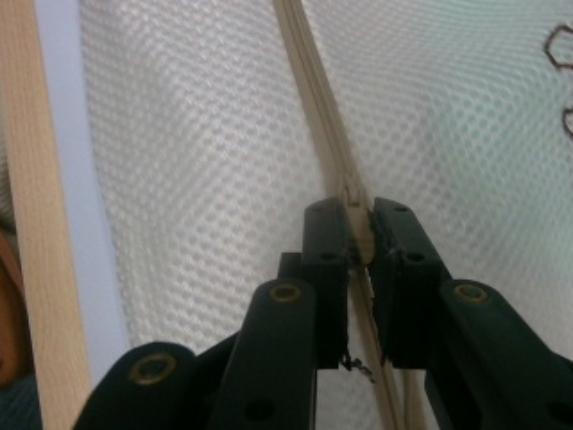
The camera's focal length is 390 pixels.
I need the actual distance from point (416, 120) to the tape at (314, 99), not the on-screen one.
1.5 inches.
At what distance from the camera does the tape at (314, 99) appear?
5.4 inches.
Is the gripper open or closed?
It is closed on a small beige piece between its fingers.
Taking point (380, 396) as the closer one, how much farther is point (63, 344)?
2.5 inches.
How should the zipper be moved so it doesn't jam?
pull gently along its track
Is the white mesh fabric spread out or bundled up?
spread out, slightly wavy
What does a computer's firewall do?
filters network traffic
